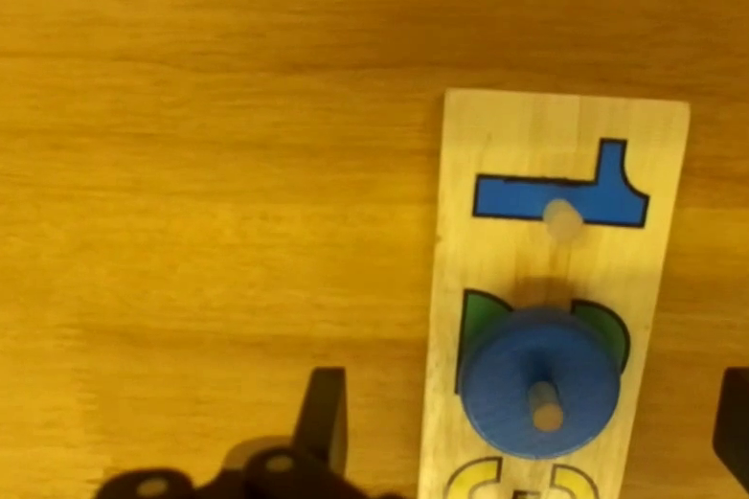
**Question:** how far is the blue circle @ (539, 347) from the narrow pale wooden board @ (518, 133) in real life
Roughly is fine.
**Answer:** 5 cm

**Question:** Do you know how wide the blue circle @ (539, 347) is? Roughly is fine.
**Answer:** Looks like 4 cm.

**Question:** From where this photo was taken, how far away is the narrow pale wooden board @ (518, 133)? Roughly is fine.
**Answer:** Roughly 16 cm from the viewpoint.

